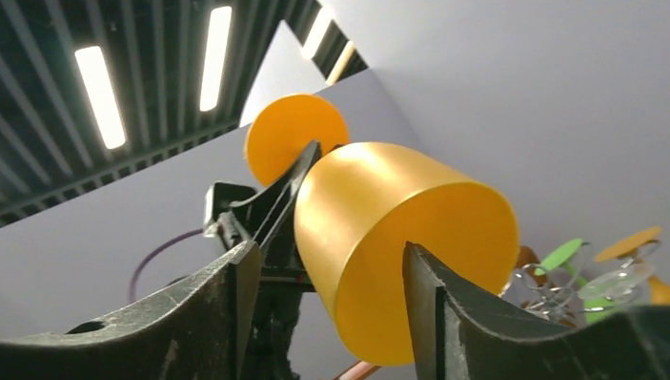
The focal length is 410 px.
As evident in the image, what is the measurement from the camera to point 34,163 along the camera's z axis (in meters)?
2.87

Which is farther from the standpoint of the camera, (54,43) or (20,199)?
(20,199)

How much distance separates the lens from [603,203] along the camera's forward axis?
0.71 meters

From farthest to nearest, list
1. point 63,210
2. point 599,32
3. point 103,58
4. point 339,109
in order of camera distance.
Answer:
point 103,58
point 339,109
point 63,210
point 599,32

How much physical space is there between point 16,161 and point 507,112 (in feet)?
10.18

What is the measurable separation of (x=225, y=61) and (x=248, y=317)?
3051 millimetres

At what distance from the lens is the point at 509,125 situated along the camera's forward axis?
810mm

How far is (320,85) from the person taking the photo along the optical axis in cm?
124.7

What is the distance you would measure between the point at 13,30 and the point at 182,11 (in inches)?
30.50

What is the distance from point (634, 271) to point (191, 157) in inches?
33.60

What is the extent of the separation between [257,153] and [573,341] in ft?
0.83

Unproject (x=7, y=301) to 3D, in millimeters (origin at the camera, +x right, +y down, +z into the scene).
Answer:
(-617, 209, 786)

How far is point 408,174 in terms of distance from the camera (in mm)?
151

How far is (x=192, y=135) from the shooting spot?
3.69m

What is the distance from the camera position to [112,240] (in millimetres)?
861

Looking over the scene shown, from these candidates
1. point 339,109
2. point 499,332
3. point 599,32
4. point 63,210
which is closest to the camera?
point 499,332

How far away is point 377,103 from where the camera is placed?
1.11 m

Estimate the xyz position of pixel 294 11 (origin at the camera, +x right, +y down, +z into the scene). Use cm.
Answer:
(-27.0, -120.8, 284.1)

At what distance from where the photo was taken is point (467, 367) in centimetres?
6.8

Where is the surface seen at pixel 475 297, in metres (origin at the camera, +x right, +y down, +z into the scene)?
(0.031, 0.024, 0.090)

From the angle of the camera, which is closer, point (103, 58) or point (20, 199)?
point (103, 58)

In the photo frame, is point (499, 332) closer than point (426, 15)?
Yes

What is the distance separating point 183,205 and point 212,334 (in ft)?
2.86
